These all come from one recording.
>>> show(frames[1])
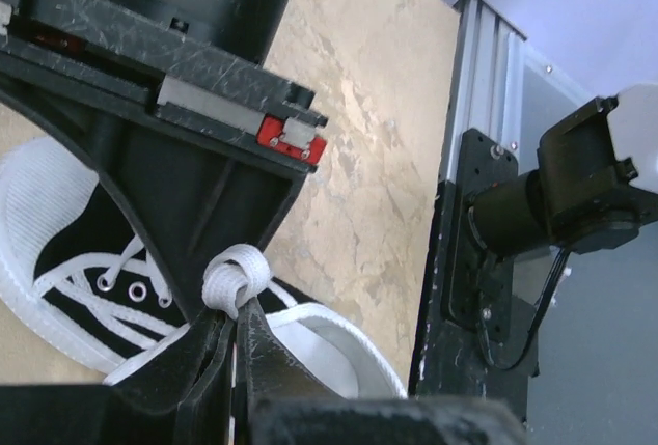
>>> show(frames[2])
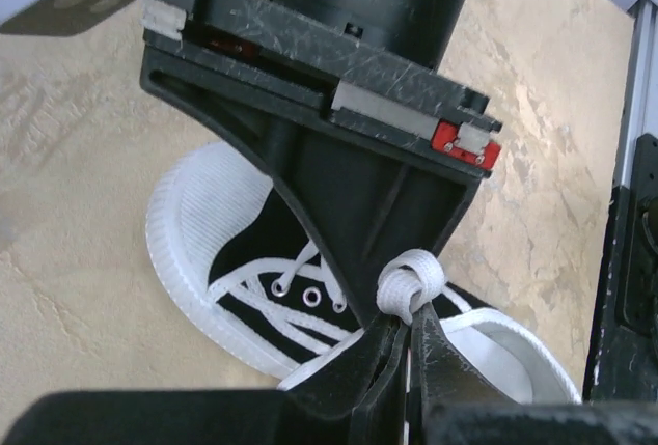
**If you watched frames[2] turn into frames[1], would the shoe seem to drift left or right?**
left

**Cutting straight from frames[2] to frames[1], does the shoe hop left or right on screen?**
left

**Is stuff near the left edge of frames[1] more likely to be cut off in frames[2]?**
no

